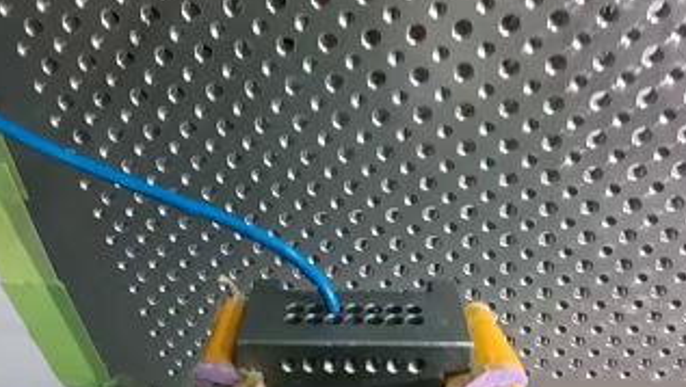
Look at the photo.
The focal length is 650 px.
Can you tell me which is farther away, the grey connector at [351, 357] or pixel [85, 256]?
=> pixel [85, 256]
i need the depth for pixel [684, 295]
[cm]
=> 35.7 cm
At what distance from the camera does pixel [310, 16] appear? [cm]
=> 29.5 cm
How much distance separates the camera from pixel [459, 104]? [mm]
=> 310 mm
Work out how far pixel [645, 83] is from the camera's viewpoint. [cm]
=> 29.2 cm
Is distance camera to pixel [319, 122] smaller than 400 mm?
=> yes
